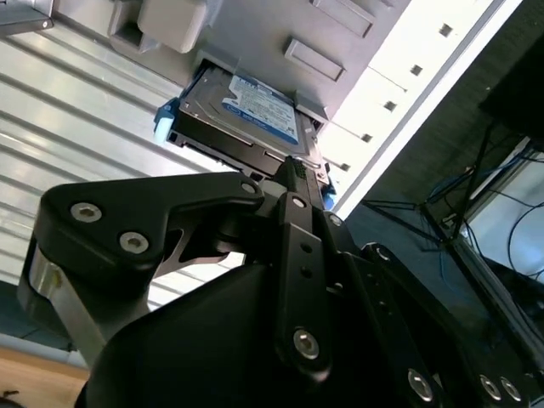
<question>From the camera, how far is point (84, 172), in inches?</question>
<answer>14.9 inches</answer>
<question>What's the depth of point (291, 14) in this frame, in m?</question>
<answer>0.286 metres</answer>
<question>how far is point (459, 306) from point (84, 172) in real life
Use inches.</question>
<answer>73.0 inches</answer>
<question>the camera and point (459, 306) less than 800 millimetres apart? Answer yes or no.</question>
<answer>No</answer>
